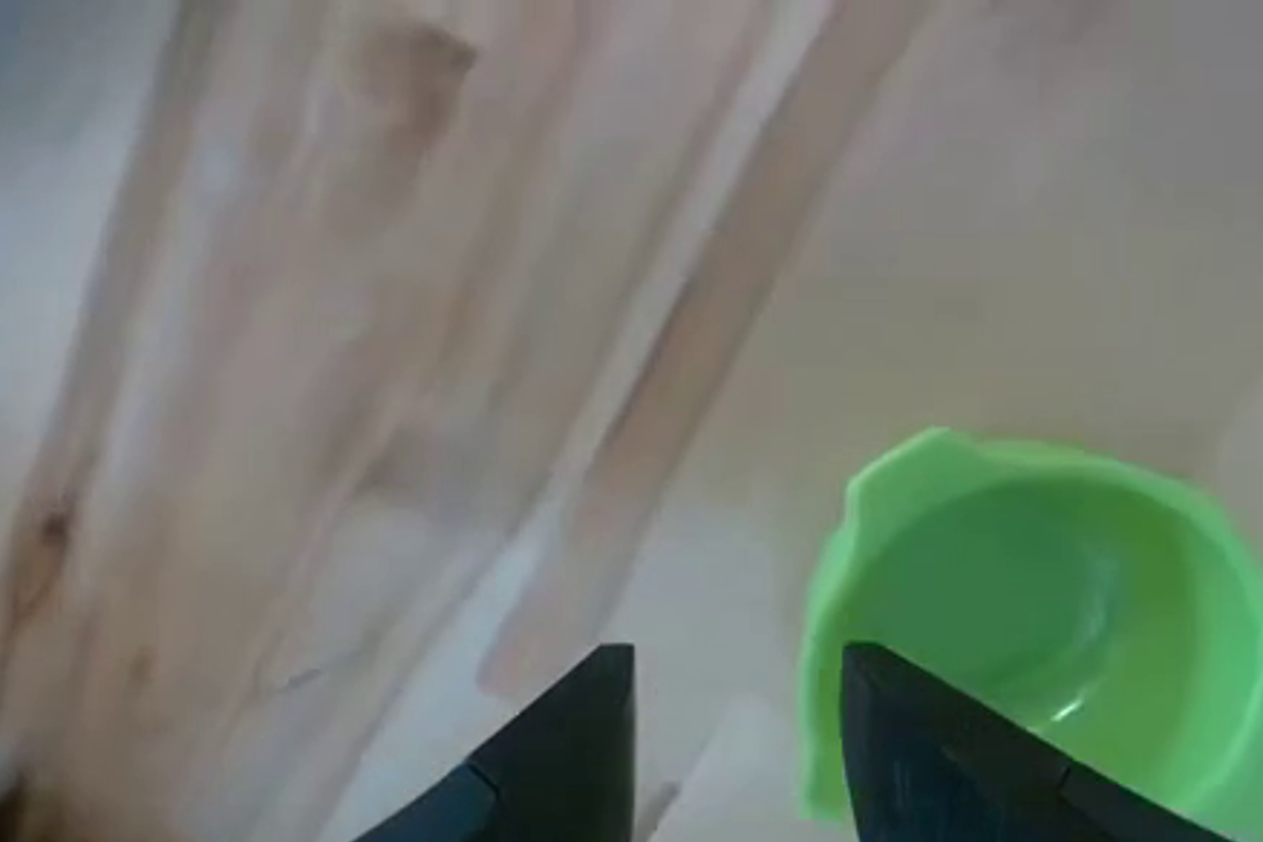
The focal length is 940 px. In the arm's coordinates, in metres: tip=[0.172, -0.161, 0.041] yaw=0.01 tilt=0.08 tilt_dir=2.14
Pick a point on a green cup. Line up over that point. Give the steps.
Green cup: pixel (1033, 563)
Going straight down, the gripper lands at: (736, 547)
Offset right in the image ≈ 0.047 m
Offset up in the image ≈ 0.002 m
Image right, in the arm's axes = (cos(yaw), sin(yaw)) = (cos(0.01), sin(0.01)) = (1.000, 0.010)
Image up, in the arm's axes = (-sin(yaw), cos(yaw)) = (-0.010, 1.000)
Move = offset right · image right + offset up · image up = 0.047 · (1.000, 0.010) + 0.002 · (-0.010, 1.000) = (0.047, 0.002) m
Goal = tip + move = (0.172, -0.161) + (0.047, 0.002) = (0.219, -0.159) m
Length of the move = √(0.047² + 0.002²) = 0.047 m
Lined up already (within 0.02 m)? 0.047 ≥ 0.02, so no
